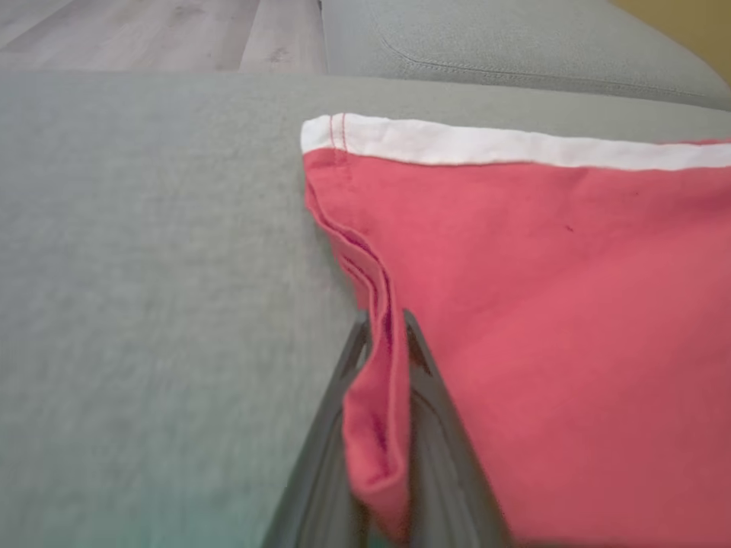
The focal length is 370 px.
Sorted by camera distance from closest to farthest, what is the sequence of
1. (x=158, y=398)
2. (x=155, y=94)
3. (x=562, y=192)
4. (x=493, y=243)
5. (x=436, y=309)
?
(x=158, y=398) → (x=436, y=309) → (x=493, y=243) → (x=562, y=192) → (x=155, y=94)

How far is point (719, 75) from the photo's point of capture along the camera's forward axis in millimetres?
512

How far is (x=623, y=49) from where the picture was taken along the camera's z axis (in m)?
0.47

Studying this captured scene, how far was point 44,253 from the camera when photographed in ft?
0.39

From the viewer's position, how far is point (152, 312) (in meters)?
0.11

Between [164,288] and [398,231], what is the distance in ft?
0.26

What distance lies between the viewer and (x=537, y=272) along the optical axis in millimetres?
128

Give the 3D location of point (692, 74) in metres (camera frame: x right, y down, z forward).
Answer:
(0.440, -0.270, 0.473)

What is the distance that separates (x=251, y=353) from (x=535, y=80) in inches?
18.33

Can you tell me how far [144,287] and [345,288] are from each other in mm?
59

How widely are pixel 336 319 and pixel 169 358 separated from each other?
45 mm

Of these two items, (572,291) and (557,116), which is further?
(557,116)

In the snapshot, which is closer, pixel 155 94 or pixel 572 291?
pixel 572 291

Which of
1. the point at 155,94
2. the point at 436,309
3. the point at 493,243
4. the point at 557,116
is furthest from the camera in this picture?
the point at 557,116

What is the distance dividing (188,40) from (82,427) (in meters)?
1.54

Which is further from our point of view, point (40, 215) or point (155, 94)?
point (155, 94)

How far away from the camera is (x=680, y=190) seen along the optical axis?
0.508 feet

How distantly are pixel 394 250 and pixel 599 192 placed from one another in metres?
0.10

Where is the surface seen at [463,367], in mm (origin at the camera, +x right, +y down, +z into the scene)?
(27, 26, 100)

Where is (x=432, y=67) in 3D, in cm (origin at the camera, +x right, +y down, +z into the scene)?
(7.4, -22.9, 41.7)

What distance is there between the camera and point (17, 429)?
0.276 feet

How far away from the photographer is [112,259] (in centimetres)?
11.9

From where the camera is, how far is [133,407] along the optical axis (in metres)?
0.09
